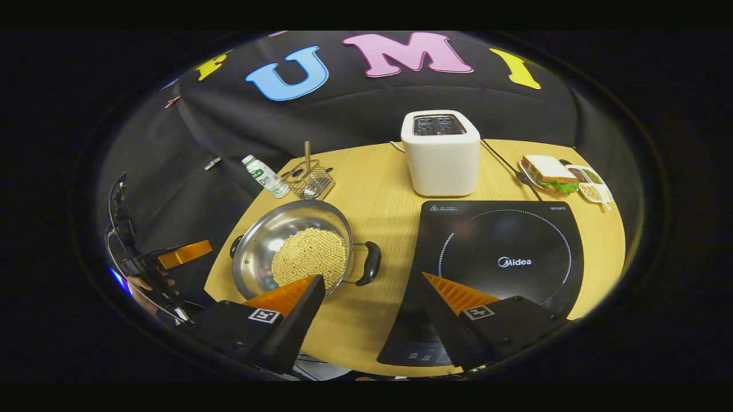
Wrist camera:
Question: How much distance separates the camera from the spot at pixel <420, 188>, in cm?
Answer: about 31.7 centimeters

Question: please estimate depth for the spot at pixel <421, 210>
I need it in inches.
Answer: about 10.8 inches

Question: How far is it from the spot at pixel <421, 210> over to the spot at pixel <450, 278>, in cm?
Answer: about 13.6 centimeters

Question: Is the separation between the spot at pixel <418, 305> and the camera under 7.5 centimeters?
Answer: no

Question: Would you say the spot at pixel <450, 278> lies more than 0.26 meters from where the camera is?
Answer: no

